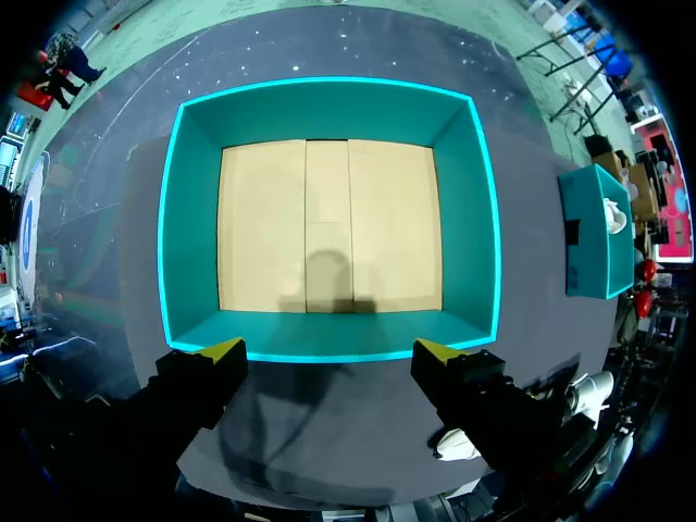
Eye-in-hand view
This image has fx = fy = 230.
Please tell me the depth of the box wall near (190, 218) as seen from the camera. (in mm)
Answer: 250 millimetres.
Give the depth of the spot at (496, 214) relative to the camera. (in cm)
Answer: 20.6 centimetres.
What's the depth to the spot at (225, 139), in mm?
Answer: 295 millimetres.
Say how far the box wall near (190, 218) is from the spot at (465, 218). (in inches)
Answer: 14.1 inches.
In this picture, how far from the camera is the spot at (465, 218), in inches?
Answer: 10.4 inches.
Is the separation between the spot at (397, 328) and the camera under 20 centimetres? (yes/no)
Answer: No.
